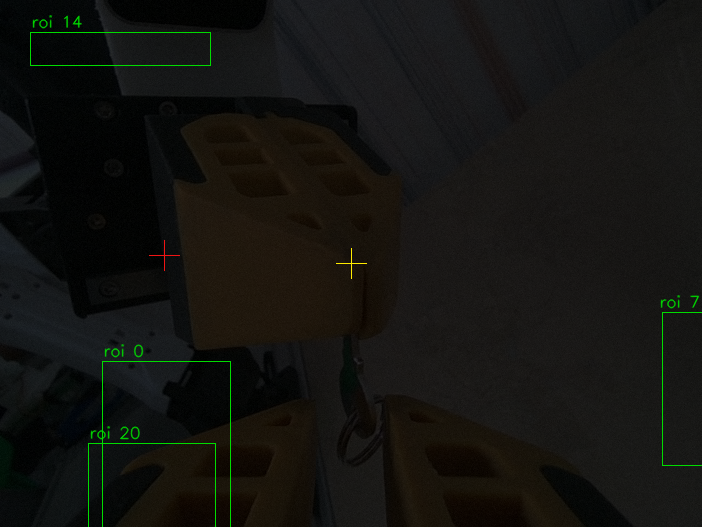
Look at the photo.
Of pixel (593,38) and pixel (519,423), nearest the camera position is pixel (519,423).
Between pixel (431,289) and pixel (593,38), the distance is 51 centimeters.
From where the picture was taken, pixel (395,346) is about 47 centimeters away.
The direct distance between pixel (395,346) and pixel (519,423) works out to 17 centimeters.
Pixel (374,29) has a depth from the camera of 61 centimeters.
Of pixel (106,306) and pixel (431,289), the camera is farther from pixel (431,289).
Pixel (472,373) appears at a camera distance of 39 centimeters.
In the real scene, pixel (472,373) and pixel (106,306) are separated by 32 centimeters, point to point.
